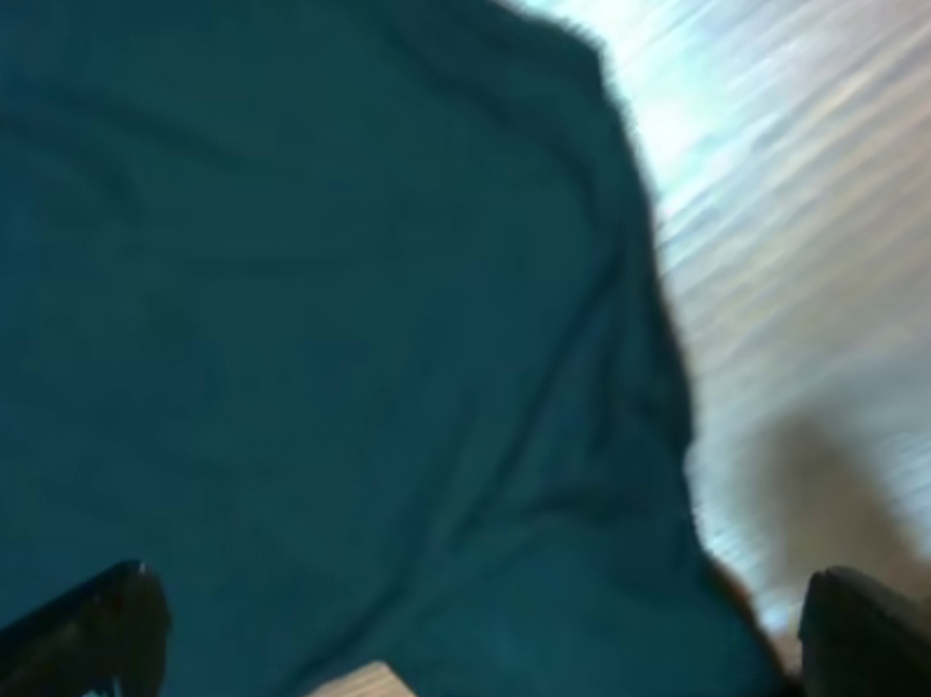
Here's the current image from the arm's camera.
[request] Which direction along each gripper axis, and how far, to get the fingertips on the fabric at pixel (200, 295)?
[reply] Left: 5.4 in, down: 2.6 in and forward: 10.4 in
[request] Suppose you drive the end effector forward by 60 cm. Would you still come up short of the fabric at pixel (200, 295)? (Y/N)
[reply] N
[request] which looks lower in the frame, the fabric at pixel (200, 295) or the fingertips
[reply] The fingertips
